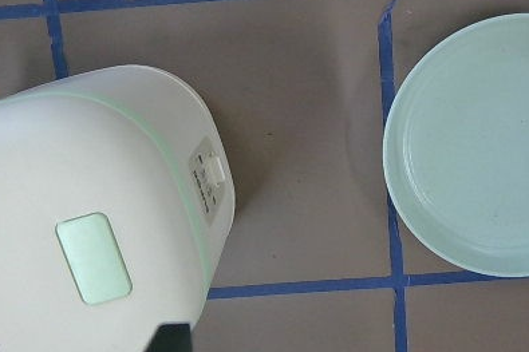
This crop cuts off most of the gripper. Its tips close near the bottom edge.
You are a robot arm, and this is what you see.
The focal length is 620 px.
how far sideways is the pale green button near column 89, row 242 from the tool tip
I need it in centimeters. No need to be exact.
left by 13 centimeters
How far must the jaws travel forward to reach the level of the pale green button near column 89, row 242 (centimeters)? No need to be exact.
~14 centimeters
